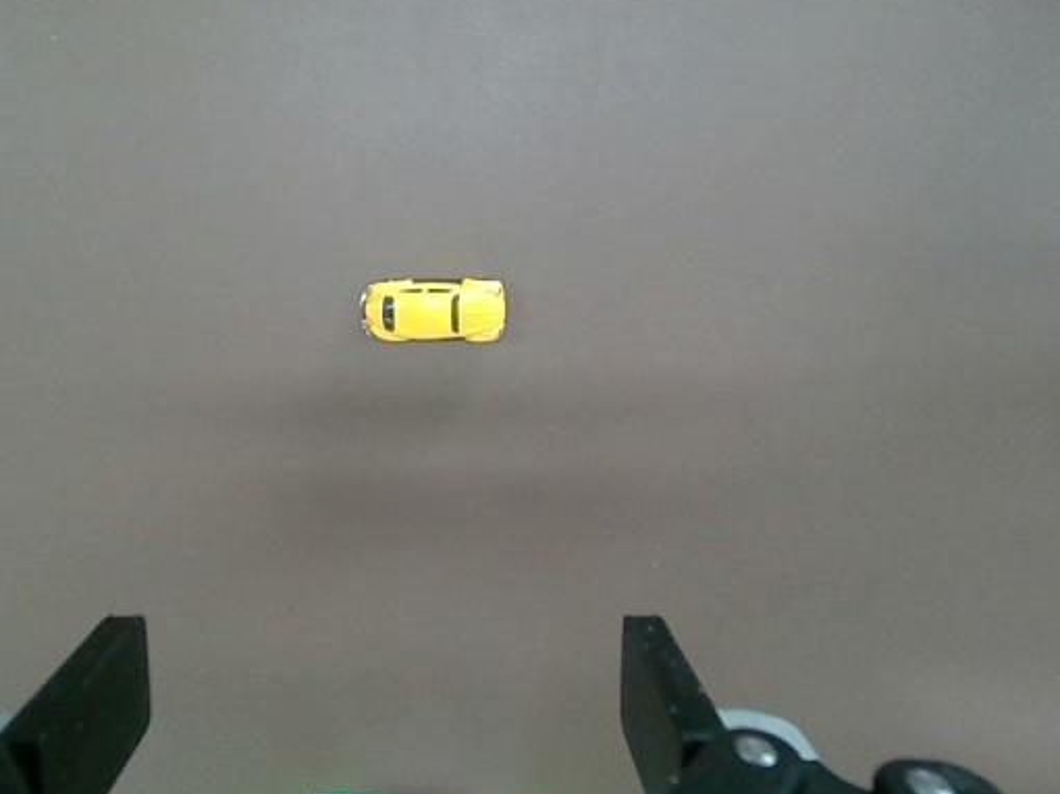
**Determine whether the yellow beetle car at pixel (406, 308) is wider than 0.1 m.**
No

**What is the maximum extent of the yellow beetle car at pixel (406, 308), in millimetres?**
109

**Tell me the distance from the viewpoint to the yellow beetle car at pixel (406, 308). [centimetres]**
60.2

